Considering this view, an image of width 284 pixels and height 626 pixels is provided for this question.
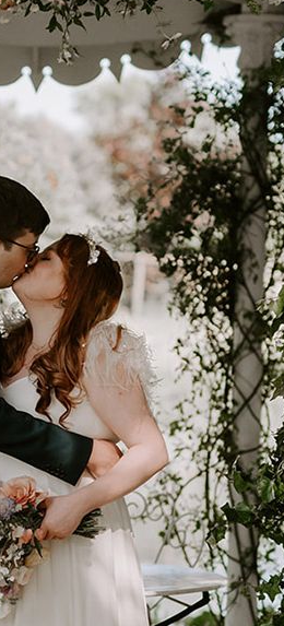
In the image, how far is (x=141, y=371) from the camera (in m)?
3.68

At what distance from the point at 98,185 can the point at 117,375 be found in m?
12.1

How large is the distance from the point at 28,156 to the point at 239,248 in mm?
9413

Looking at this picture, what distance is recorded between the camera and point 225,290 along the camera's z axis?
6.14 meters

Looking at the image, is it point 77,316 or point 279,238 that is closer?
point 77,316

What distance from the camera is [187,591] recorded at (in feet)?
15.0

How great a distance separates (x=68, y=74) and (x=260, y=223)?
43.1 inches

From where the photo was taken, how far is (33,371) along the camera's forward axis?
3706mm

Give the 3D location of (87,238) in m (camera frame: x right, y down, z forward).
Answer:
(-0.14, -0.20, 3.81)

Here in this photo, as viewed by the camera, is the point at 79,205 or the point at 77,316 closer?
the point at 77,316

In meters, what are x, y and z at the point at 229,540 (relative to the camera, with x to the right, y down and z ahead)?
(0.38, 0.98, 6.14)

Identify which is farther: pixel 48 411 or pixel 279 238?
pixel 279 238

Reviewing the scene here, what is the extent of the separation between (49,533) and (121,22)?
3.11 m

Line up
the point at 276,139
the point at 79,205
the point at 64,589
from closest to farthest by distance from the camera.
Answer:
the point at 64,589 → the point at 276,139 → the point at 79,205

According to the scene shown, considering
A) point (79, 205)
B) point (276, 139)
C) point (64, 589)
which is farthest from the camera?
point (79, 205)

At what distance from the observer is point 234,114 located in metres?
6.04

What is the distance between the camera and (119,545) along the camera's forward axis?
12.1ft

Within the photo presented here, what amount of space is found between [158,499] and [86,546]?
9.91ft

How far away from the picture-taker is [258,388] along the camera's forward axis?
6.12 m

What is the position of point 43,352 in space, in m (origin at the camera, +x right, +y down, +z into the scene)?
(-0.26, 0.10, 3.73)

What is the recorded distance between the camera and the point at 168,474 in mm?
7006

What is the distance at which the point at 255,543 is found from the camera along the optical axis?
5944 millimetres

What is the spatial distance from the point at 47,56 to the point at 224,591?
261cm
